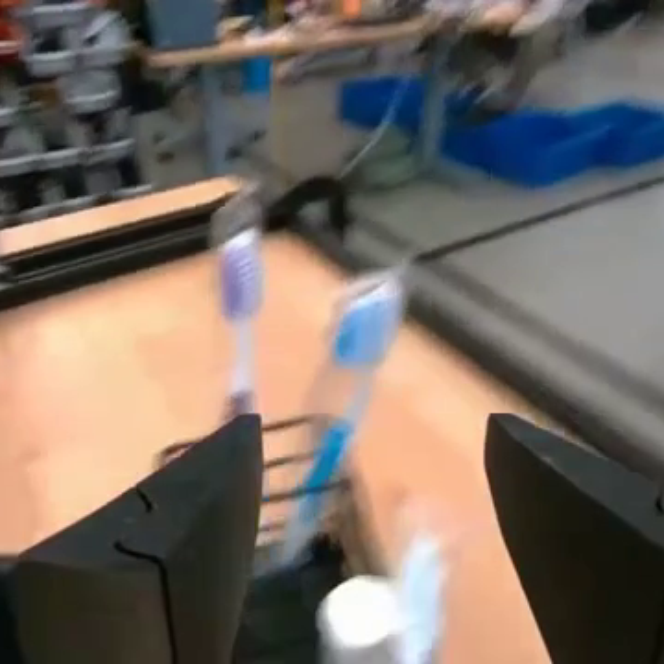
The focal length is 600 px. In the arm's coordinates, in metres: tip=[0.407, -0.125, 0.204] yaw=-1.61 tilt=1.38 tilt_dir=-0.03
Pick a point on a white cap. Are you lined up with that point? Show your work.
White cap: at (360, 607)
Going straight down, the gripper lands: below the picture
Error right in the picture ≈ -0.002 m
Error up in the picture ≈ 0.031 m
Picture right, in the arm's axes = (cos(yaw), sin(yaw)) = (cos(-1.61), sin(-1.61)) = (-0.039, -0.999)
Picture up, in the arm's axes = (-sin(yaw), cos(yaw)) = (0.999, -0.039)
Move = error right × picture right + error up × picture up = -0.002 × (-0.039, -0.999) + 0.031 × (0.999, -0.039) = (0.031, 0.001) m
Target = tip + move = (0.407, -0.125) + (0.031, 0.001) = (0.438, -0.124) m
Length of the move = √(0.031² + 0.001²) = 0.031 m
Lined up (within 0.02 m)? 0.031 ≥ 0.02, so no
